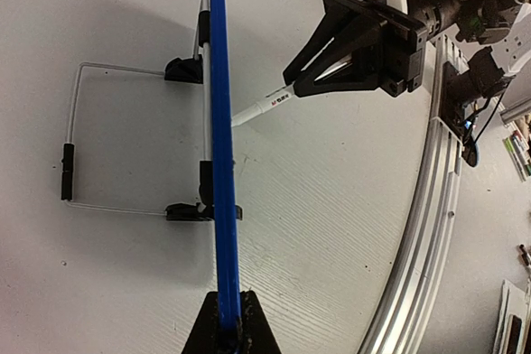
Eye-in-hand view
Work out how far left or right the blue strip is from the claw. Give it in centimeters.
About 0.3 centimetres to the left.

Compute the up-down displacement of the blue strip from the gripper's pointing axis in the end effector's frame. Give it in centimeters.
Looks like 3.8 centimetres up.

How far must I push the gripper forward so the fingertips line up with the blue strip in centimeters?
0.7 centimetres ahead.

